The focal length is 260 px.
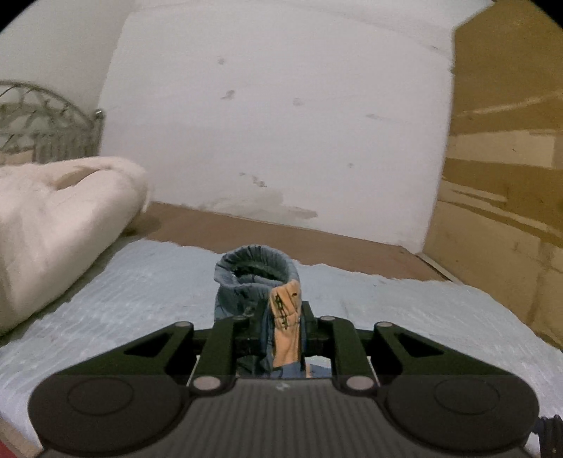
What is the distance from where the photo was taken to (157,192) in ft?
4.775

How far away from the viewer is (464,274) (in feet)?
3.498

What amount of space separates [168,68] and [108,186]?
1.161 m

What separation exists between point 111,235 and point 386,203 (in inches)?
55.14

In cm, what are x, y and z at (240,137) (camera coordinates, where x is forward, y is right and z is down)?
(137.1, -25.4, -60.4)

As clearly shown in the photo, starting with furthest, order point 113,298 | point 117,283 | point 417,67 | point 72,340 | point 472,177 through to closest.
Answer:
point 417,67
point 472,177
point 117,283
point 113,298
point 72,340

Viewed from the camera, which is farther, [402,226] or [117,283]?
[402,226]

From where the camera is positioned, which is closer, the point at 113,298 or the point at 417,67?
the point at 113,298

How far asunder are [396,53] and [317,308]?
1.622 metres

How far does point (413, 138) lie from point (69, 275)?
169.1 centimetres

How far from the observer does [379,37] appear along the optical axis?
1.174 meters

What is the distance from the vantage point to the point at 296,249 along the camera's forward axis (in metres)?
1.067

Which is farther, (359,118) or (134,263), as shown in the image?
(359,118)

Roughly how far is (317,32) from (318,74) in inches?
12.05

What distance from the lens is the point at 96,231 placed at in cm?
45.8

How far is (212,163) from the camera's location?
1.410m

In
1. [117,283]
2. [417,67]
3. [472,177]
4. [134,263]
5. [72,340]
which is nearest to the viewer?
[72,340]

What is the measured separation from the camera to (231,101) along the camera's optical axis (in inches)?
51.62

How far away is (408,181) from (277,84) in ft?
3.147

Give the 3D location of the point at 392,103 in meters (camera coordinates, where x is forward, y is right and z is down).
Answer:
(1.301, 0.642, -0.845)

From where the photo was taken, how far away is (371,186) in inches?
56.68

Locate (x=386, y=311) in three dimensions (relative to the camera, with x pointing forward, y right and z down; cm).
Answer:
(53.7, 22.5, 14.6)

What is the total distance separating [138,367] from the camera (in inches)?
2.54
